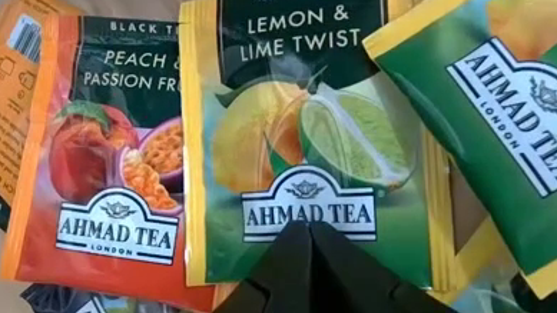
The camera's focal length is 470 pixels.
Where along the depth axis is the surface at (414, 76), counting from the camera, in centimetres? 9.6 centimetres
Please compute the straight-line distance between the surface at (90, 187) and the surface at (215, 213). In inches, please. 1.4 inches
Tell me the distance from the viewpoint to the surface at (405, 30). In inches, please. 3.9 inches
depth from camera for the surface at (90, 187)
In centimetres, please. 11.7 centimetres
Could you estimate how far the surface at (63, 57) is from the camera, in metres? 0.125 metres
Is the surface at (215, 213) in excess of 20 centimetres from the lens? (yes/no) no
